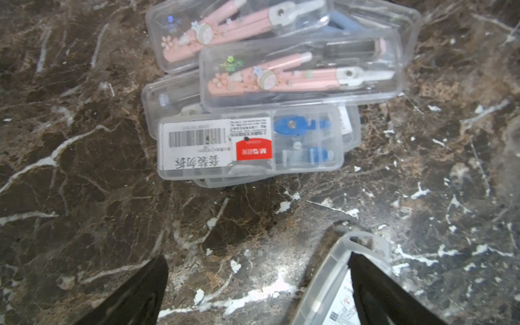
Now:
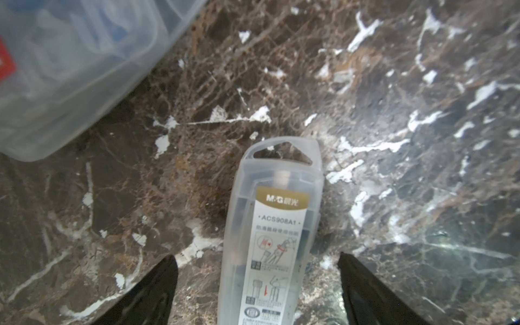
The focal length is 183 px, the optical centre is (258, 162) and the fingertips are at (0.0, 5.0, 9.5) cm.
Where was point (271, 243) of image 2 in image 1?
[349, 302]
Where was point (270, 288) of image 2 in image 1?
out of view
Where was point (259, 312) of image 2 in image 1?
out of view
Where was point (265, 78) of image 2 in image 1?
[362, 194]
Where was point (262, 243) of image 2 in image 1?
[344, 300]
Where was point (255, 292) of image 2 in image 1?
out of view
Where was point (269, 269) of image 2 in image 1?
[342, 322]
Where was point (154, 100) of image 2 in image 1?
[291, 179]
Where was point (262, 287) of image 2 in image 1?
out of view
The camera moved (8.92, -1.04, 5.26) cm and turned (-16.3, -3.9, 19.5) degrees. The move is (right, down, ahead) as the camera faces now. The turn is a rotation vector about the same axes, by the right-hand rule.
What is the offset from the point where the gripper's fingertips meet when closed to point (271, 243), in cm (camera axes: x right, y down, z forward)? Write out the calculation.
Match in image 1: (349, 302)
Lens distortion: small
With the camera's turn undone = (349, 302) rotated by (16.3, 3.9, -19.5) degrees = (382, 203)
Disparity in x = 382 - 271 = 111 px
Pixels from centre = 382 - 258 = 124 px
Depth = (focal length · move right - pixels from centre · move ahead) / disparity = (183 · 8.92 - 124 · 5.26) / 111 = (1632.36 - 652.24) / 111 = 980.12 / 111 = 8.8 cm
Right of the camera ≈ 0.7 cm
Down from the camera ≈ 3.7 cm
From the fingertips = (right, down, depth) - fingertips = (0.7, 3.7, 8.8) - (0.0, 5.0, 9.5) = (0.7, -1.3, -0.7) cm
Between the fingers? maybe
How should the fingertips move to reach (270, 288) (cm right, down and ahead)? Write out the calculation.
Match in image 1: out of view, so can't triangulate
Depth by eye ≈ 9.8 cm
Right of the camera ≈ 0.7 cm
Down from the camera ≈ 6.4 cm
From the fingertips = (right, down, depth) - fingertips = (0.7, 6.4, 9.8) - (0.0, 5.0, 9.5) = (0.7, 1.4, 0.3) cm
Between the fingers? maybe
